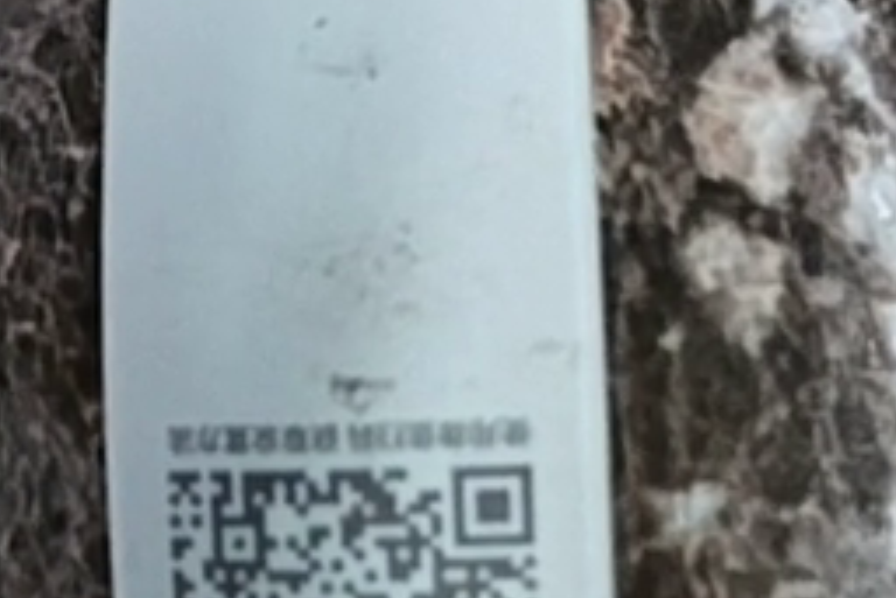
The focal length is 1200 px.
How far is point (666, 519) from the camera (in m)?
0.098
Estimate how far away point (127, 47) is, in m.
0.080
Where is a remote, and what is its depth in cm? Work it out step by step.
Position in the image: (351, 309)
Opposite edges: (105, 214), (595, 195)
Apparent size = √((595 − 105)² + (214 − 195)²) = 490 px
Real size ≈ 3.4 cm
Distance = focal length × real size / apparent size = 1200 × 3.4 / 490 = 8.3 cm
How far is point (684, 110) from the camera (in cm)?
10.1
